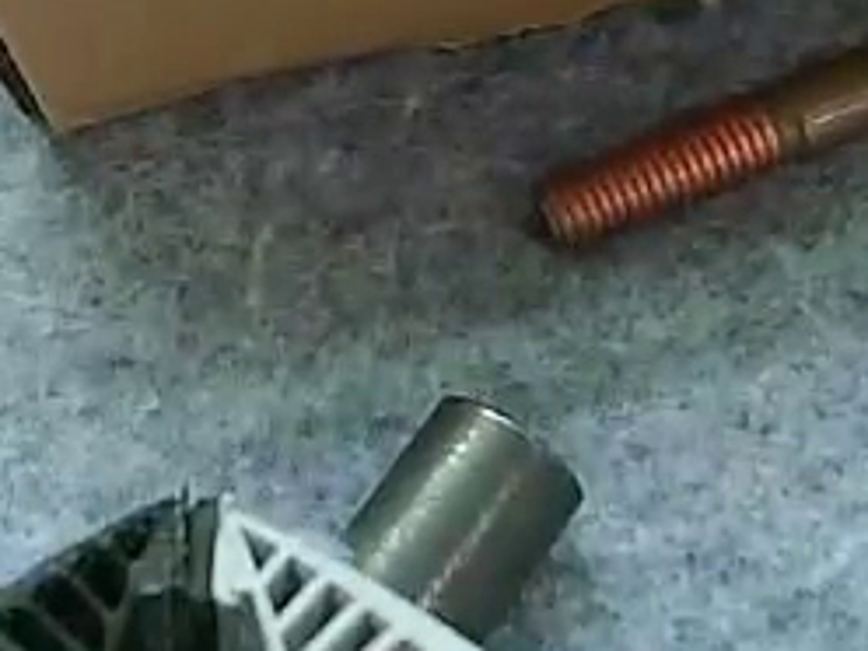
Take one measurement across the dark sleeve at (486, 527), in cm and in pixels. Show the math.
True span ≈ 1.7 cm
Edges: (393, 465), (538, 562)
Span in pixels = √((538 − 393)² + (562 − 465)²) = 174 px
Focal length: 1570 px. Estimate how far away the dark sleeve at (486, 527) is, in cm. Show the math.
Distance = focal length × true span ÷ span in pixels = 1570 × 1.7 ÷ 174 = 15.3 cm
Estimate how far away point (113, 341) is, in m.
0.18
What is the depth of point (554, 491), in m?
0.15
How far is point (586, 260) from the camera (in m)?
0.18
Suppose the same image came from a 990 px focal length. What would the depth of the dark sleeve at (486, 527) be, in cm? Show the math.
Distance = focal length × true span ÷ span in pixels = 990 × 1.7 ÷ 174 = 9.7 cm
